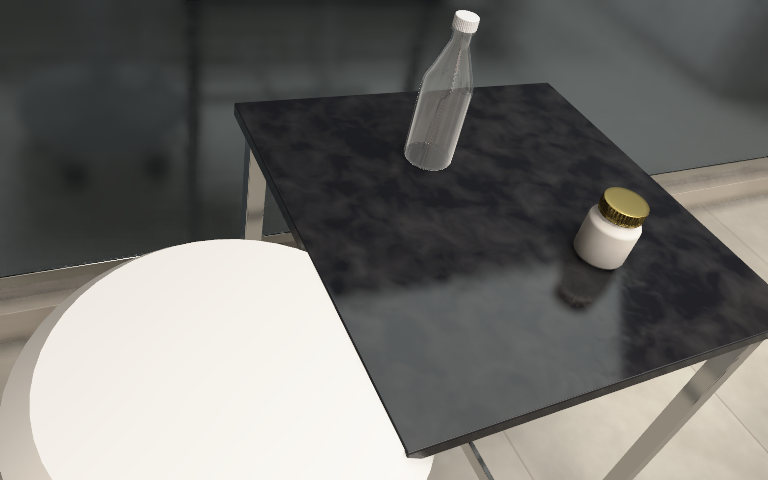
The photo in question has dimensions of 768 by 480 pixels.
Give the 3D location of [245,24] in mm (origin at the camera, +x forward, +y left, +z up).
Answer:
(1090, 236, 367)

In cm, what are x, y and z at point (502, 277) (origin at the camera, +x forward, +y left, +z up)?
(78.8, -14.6, -4.6)

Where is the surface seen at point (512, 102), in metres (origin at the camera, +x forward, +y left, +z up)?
(1.125, -0.226, 0.242)

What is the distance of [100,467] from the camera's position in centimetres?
52.7

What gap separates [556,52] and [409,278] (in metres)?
0.909

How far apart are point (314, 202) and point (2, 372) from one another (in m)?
0.878

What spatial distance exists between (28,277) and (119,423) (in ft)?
2.775

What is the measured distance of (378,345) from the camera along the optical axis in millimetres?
673

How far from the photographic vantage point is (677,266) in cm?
87.1

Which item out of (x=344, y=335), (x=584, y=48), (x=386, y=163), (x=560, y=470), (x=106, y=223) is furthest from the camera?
(x=584, y=48)

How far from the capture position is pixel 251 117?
3.074 feet

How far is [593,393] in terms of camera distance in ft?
2.258

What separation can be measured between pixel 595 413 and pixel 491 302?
2.924 ft

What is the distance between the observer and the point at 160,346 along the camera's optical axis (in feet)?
2.046

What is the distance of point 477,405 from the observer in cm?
64.2

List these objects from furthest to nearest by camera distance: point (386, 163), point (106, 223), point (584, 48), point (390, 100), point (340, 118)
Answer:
point (584, 48) > point (106, 223) > point (390, 100) > point (340, 118) > point (386, 163)

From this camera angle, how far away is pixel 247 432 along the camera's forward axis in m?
0.575

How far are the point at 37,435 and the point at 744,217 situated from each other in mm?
2321

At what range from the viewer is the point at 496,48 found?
53.64 inches

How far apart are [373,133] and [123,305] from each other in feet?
1.520

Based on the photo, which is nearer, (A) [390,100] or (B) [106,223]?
(A) [390,100]

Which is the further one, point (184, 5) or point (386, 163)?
point (184, 5)

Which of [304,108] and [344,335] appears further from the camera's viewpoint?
[304,108]
